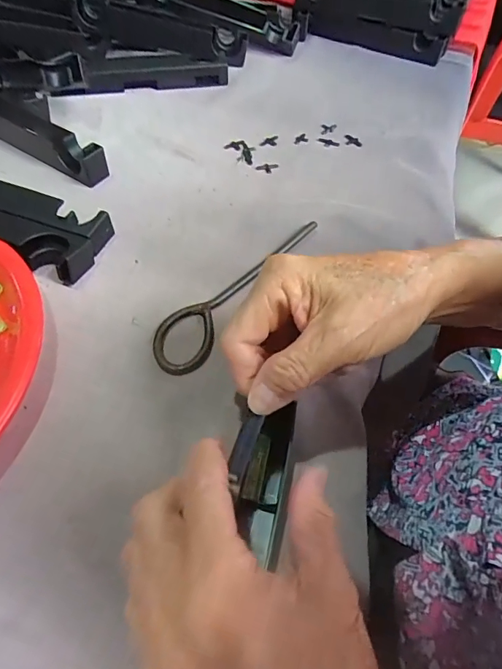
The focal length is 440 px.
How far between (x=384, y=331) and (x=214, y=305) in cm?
15.1

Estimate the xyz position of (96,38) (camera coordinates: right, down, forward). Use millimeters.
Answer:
(-172, -331, 494)

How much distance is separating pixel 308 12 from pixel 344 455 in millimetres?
536

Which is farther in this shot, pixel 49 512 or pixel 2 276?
pixel 2 276

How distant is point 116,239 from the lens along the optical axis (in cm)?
36.7

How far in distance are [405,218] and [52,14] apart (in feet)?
1.42

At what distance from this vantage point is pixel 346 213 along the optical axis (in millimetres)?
387

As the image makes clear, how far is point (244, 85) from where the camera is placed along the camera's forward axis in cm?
51.0

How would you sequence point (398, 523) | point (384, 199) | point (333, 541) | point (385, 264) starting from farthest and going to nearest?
1. point (384, 199)
2. point (398, 523)
3. point (385, 264)
4. point (333, 541)

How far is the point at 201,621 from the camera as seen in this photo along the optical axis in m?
0.14

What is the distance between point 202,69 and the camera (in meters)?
0.49

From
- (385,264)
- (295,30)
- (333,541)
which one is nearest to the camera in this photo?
(333,541)

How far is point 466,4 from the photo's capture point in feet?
1.95

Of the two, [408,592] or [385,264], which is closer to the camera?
[385,264]

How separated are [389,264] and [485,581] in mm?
156

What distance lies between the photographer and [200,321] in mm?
323

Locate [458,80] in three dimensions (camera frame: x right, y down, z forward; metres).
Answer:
(0.255, -0.313, 0.544)

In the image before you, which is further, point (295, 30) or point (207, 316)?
point (295, 30)

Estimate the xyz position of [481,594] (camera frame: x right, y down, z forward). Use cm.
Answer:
(10.8, 12.2, 20.7)

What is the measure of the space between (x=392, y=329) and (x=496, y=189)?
1317 mm

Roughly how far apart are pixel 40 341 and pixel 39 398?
0.128 feet

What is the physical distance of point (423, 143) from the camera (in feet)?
1.47

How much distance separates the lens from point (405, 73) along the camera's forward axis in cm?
53.4
